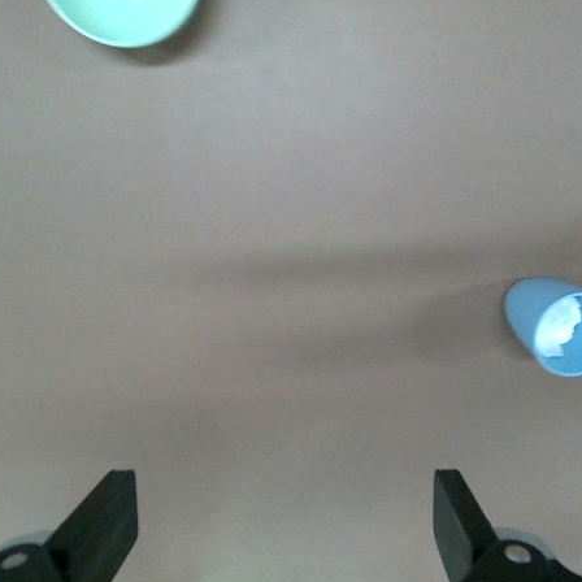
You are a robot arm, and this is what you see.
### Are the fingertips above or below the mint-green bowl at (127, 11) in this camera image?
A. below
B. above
A

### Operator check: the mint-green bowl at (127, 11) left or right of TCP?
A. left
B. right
A

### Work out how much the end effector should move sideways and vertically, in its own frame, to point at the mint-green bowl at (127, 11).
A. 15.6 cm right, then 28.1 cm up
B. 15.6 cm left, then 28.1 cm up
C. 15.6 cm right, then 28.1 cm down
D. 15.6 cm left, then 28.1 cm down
B

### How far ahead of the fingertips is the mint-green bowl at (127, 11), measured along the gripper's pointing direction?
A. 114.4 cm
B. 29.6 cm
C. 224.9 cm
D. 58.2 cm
B

